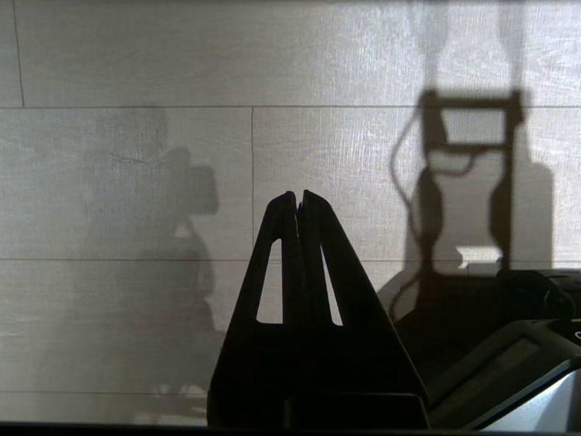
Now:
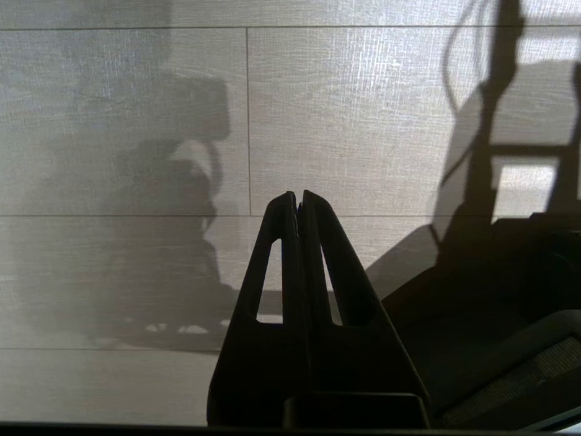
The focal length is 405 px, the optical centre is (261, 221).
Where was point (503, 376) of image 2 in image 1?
[472, 377]
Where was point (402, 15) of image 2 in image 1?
[371, 98]
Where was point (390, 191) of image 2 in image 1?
[373, 238]
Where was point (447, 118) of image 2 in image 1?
[414, 176]
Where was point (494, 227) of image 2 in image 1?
[466, 270]
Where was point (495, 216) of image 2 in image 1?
[465, 261]
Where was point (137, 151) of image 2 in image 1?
[160, 203]
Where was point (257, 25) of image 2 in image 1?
[261, 105]
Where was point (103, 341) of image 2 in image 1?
[112, 383]
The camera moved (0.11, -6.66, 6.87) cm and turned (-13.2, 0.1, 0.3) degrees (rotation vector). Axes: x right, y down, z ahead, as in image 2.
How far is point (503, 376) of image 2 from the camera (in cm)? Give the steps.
In image 1: (472, 377)
Lens distortion: small
With the camera's turn undone = (472, 377) rotated by (13.2, -0.1, -0.3) degrees = (459, 276)
Disparity in y = 276 − 376 = -100 px
Pixels from centre = 276 − 221 = 55 px
Depth = (focal length × move down − pixels from centre × move ahead) ÷ disparity = (405 × (-6.66) − 55 × 6.87) ÷ (-100) = (-2697.3 − 377.85) ÷ (-100) = -3075.15 ÷ (-100) = 30.8 cm
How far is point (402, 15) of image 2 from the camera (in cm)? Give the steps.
In image 1: (371, 98)
Lens distortion: small
With the camera's turn undone = (371, 98) rotated by (13.2, -0.1, -0.3) degrees = (381, -14)
Disparity in y = -14 − 15 = -29 px
Pixels from centre = -14 − 221 = -235 px
Depth = (focal length × move down − pixels from centre × move ahead) ÷ disparity = (405 × (-6.66) − (-235) × 6.87) ÷ (-29) = (-2697.3 − (-1614.45)) ÷ (-29) = -1082.85 ÷ (-29) = 37.3 cm
